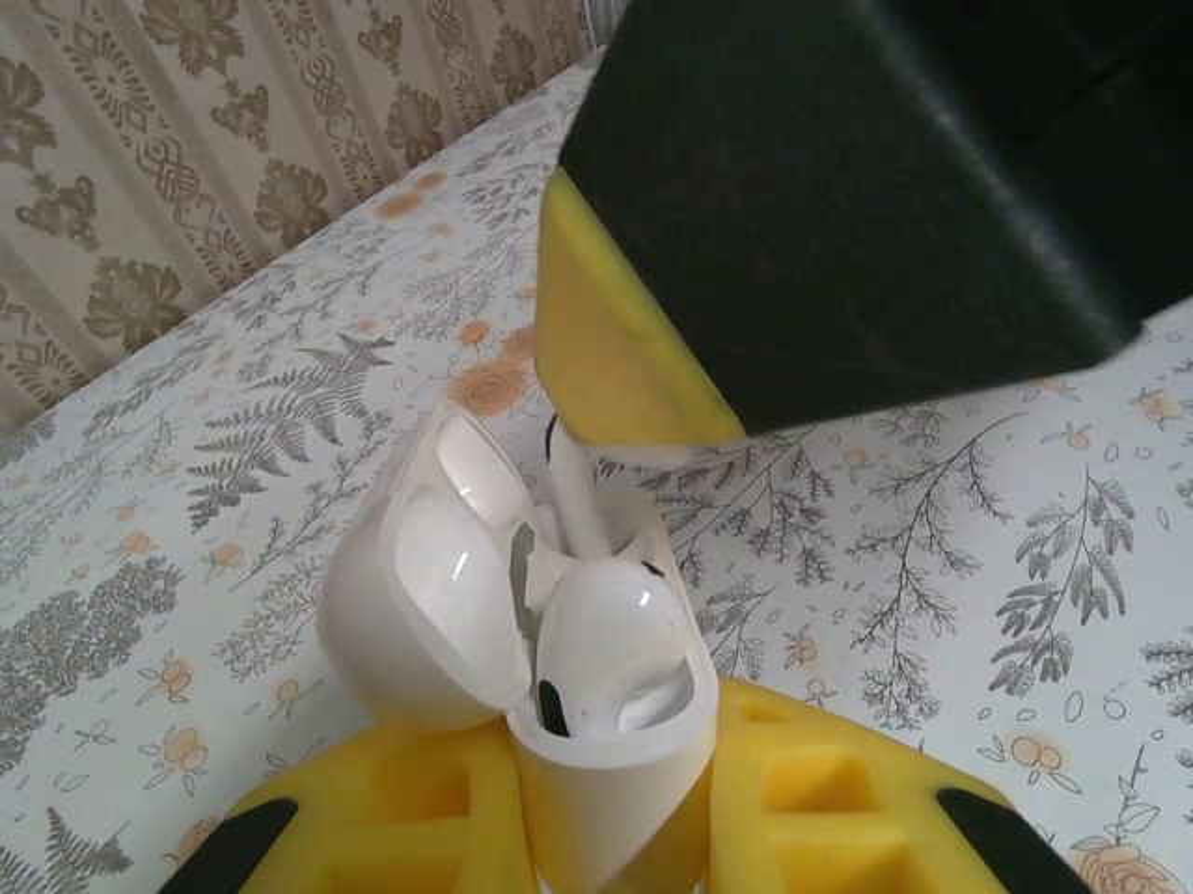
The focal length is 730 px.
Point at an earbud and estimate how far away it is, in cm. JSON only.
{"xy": [610, 662], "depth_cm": 6.8}
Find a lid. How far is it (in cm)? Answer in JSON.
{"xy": [416, 624], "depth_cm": 5.9}
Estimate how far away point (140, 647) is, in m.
0.316
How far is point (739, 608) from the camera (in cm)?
27.6
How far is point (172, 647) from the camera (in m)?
0.313
